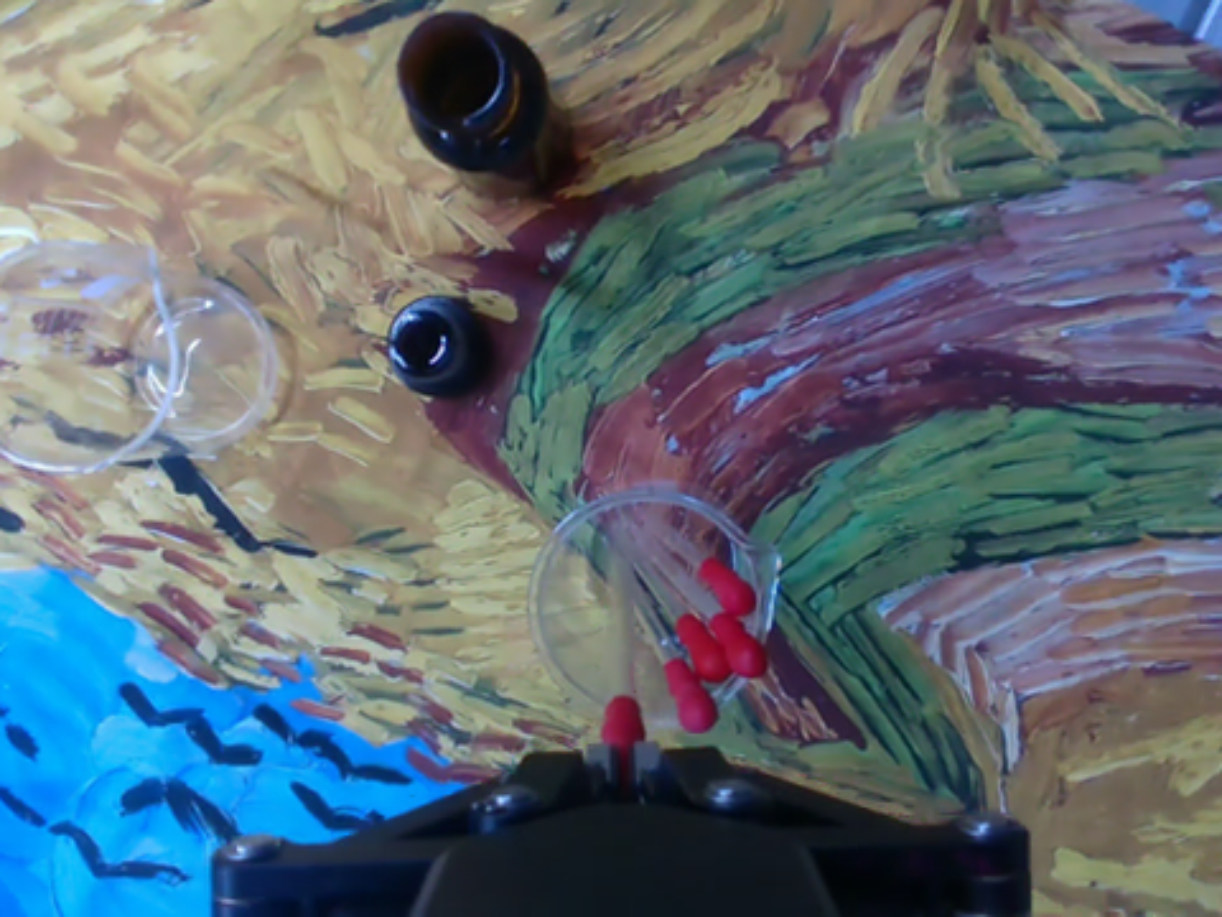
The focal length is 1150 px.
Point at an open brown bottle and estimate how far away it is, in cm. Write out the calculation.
Pixel: (472, 92)
Opposite edges: (397, 79), (550, 107)
Apparent size = √((550 − 397)² + (107 − 79)²) = 156 px
Physical size ≈ 5.8 cm
Distance from the camera = focal length × physical size ÷ apparent size = 1150 × 5.8 ÷ 156 = 42.8 cm
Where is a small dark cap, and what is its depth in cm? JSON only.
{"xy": [436, 345], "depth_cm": 49.5}
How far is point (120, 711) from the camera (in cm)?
53.1
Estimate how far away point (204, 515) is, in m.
0.525
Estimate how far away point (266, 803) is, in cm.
52.7
